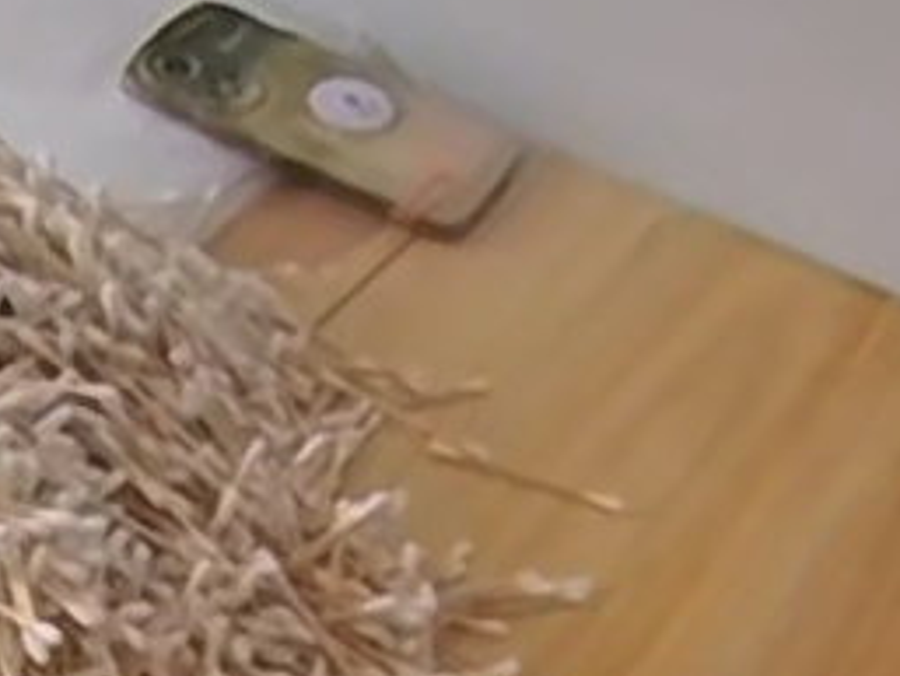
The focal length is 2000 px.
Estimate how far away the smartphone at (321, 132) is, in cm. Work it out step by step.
Edges: (149, 35), (503, 189)
Actual size across the line of sight: about 16.3 cm
Size in the image = sqrt((503 - 149)^2 + (189 - 35)^2) = 386 px
Distance from the camera = focal length * actual size / size in the image = 2000 * 16.3 / 386 = 84.5 cm
